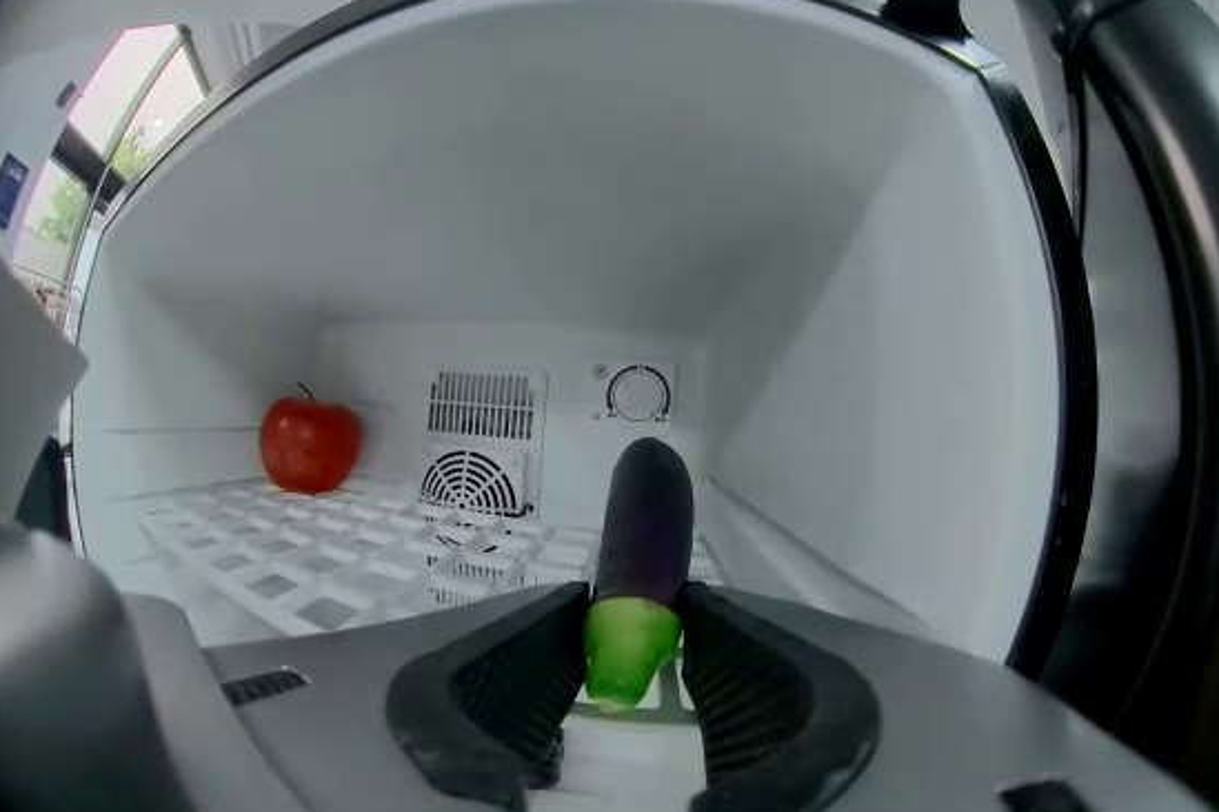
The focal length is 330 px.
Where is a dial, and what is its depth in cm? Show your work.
Location: (640, 393)
Edge pixels: (607, 392), (669, 392)
Span in pixels = 669 - 607 = 62 px
Physical span ≈ 4.5 cm
Distance from the camera = focal length * physical span / span in pixels = 330 * 4.5 / 62 = 24.0 cm
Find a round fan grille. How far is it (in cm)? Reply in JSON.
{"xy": [474, 489], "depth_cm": 23.0}
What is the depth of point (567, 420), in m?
0.241
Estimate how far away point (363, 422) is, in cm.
24.1
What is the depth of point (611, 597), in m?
0.098
